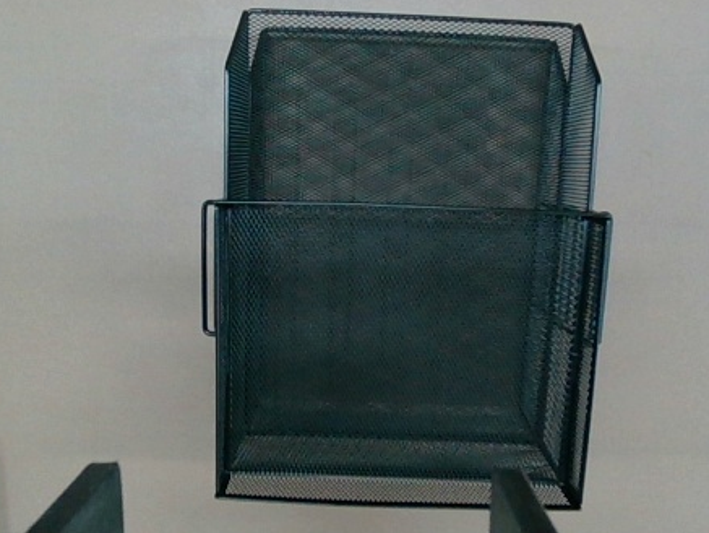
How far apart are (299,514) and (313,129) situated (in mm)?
350

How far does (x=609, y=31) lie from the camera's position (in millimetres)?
516

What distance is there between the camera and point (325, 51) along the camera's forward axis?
513 mm

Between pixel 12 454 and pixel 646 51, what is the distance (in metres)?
0.664

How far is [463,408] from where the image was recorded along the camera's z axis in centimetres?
56.1

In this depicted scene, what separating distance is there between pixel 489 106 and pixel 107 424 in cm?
43.9

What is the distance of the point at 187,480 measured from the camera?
1.903 ft

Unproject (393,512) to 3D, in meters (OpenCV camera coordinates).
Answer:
(0.036, 0.227, 0.585)

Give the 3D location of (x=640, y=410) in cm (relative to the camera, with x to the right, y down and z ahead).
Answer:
(25.9, 13.0, 57.0)

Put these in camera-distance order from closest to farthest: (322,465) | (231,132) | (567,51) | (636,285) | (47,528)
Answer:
(47,528)
(231,132)
(322,465)
(567,51)
(636,285)

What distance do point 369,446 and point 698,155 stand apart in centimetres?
37.0

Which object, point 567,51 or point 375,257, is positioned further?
point 375,257

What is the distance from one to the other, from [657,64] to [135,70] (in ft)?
1.439

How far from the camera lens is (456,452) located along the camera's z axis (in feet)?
1.570

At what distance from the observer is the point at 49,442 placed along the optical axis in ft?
1.884

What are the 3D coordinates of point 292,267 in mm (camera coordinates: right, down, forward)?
(-53, 0, 537)

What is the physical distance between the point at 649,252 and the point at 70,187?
50.5cm

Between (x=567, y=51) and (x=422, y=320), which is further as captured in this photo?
(x=422, y=320)

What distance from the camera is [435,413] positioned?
22.07 inches

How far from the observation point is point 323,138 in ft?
1.725

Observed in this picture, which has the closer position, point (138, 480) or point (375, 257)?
point (375, 257)

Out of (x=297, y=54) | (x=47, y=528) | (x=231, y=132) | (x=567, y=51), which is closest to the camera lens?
(x=47, y=528)

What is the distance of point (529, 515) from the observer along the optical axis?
12.5cm
